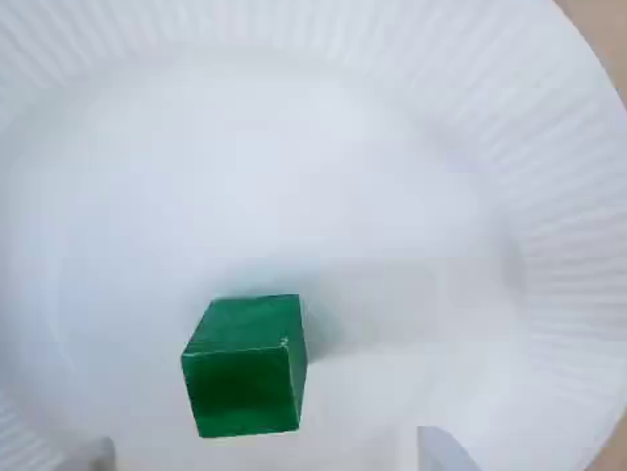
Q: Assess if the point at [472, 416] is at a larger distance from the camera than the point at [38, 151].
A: Yes
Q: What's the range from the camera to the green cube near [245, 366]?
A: About 9.3 cm
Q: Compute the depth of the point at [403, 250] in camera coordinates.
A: About 11.4 cm
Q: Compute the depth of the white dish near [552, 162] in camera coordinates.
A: About 10.3 cm
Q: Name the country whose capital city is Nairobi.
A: Kenya
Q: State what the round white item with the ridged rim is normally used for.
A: It is normally used for serving and eating food.
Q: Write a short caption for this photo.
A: Green cube on a white plate
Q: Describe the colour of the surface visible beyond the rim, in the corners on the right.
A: Light brown or tan
